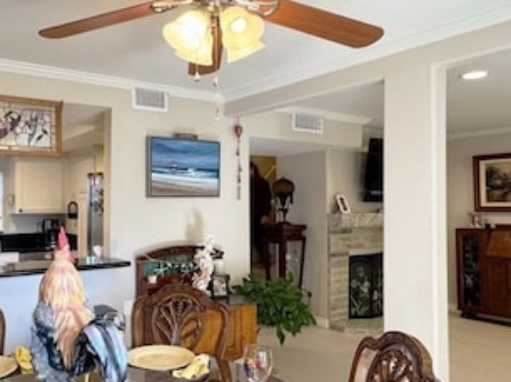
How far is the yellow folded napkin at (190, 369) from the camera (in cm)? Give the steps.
Opposite edges: (174, 377), (208, 355)
True span: about 16.4 cm
Span in pixels = sqrt((208 - 174)^2 + (377 - 355)^2) = 40 px
Focal length: about 460 px
Distance from the camera = focal length * true span / span in pixels = 460 * 16.4 / 40 = 188.6 cm
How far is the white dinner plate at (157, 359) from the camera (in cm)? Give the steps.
Opposite edges: (127, 357), (195, 357)
True span: about 30.1 cm
Span in pixels = 195 - 127 = 68 px
Distance from the camera = focal length * true span / span in pixels = 460 * 30.1 / 68 = 203.6 cm
